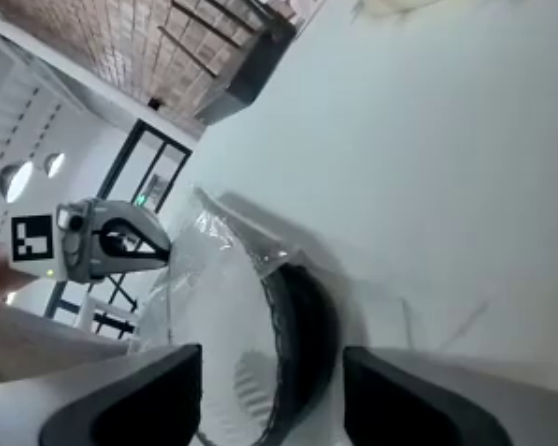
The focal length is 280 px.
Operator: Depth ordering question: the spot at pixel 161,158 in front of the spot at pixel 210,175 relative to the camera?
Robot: no
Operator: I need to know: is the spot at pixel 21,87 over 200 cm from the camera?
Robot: yes
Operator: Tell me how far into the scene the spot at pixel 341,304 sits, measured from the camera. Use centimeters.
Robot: 13.6 cm
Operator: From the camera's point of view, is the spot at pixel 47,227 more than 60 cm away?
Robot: no
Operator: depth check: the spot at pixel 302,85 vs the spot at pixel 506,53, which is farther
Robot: the spot at pixel 302,85
